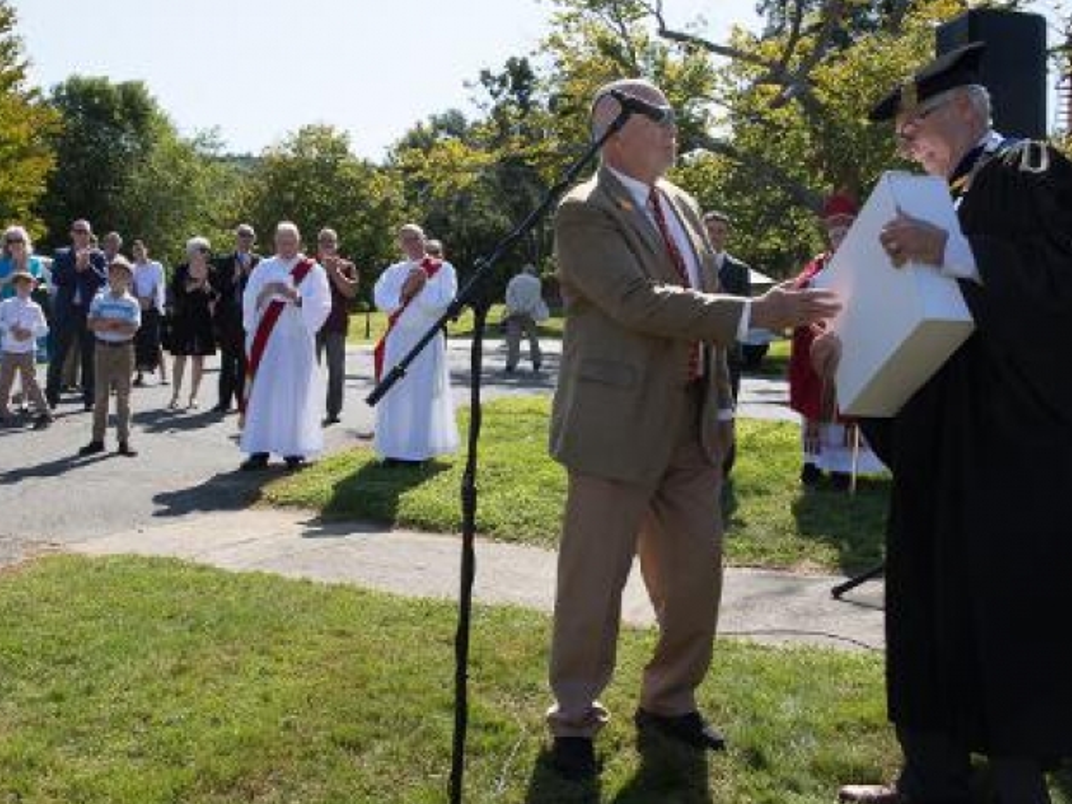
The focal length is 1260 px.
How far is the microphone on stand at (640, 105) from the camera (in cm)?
417.2
